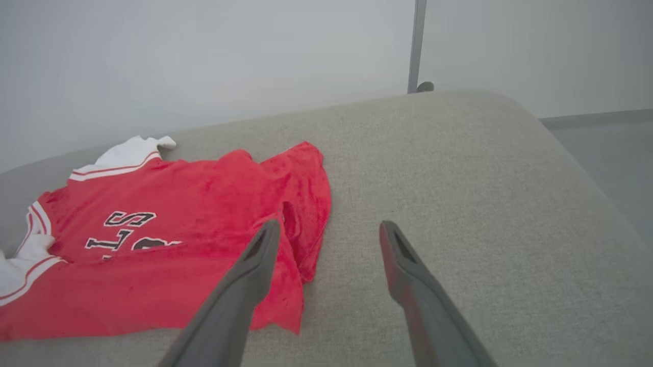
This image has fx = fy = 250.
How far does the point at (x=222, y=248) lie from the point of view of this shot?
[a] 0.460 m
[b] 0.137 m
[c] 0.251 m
[c]
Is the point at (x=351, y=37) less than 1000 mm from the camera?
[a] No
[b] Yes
[b]
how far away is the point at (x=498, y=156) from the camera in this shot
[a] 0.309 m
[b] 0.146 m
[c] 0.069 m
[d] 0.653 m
[a]
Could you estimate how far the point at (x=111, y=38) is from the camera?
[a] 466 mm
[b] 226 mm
[a]
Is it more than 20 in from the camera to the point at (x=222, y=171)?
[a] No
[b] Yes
[a]
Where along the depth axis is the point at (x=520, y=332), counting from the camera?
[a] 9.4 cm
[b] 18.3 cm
[b]
